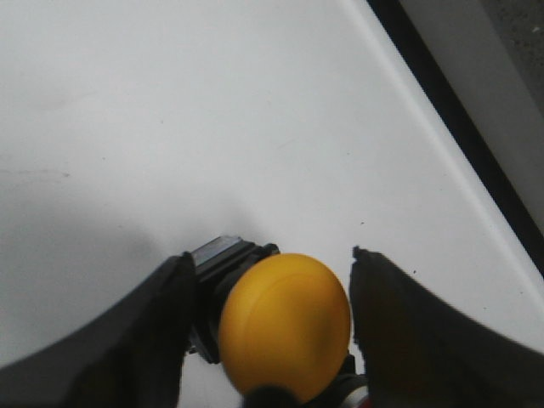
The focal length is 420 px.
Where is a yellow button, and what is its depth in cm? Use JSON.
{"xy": [286, 322], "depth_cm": 10.6}
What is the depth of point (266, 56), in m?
0.194
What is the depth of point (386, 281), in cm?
9.8
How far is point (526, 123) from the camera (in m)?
0.214
